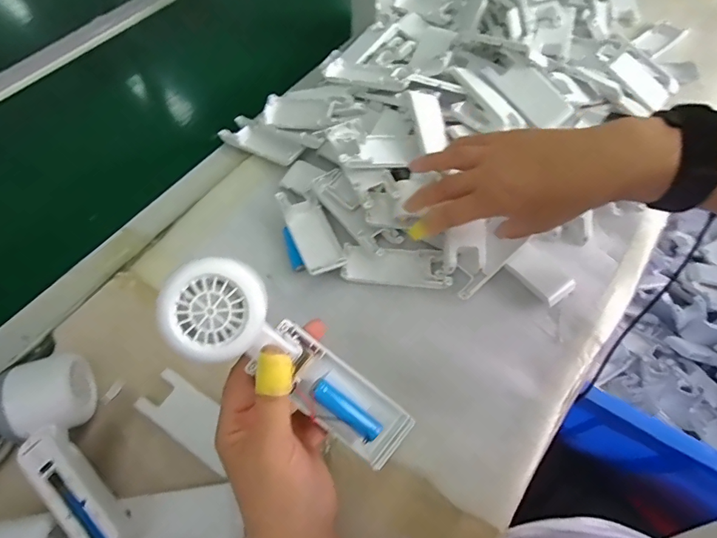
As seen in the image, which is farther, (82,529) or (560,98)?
(560,98)

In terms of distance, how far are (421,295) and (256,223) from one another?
0.19 meters

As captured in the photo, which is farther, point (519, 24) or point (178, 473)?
point (519, 24)

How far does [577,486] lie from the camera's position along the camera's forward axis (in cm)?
46.7

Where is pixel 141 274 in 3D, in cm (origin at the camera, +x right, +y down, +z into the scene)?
(-21.4, 0.5, 41.9)

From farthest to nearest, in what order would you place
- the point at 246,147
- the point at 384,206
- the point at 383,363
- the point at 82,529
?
the point at 246,147
the point at 384,206
the point at 383,363
the point at 82,529

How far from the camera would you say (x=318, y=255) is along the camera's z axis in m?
0.42

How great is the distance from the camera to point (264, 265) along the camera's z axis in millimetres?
442

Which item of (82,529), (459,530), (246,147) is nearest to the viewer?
(82,529)

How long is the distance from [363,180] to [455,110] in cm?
12.4

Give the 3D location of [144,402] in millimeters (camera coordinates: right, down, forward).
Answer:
(-178, 110, 353)

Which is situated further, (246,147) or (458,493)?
(246,147)

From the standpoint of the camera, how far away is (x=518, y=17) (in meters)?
0.49

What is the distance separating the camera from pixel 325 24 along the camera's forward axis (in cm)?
75.4

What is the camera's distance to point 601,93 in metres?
0.54

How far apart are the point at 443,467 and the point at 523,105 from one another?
37.5cm

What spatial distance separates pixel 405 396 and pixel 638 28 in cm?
63.4

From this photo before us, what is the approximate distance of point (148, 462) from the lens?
1.106 ft

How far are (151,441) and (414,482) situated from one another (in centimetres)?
21.3

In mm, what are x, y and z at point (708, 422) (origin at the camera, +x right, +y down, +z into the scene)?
(431, 190, 575)

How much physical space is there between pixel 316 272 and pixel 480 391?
7.03 inches

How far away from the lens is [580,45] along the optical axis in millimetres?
522

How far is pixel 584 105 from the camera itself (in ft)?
1.72
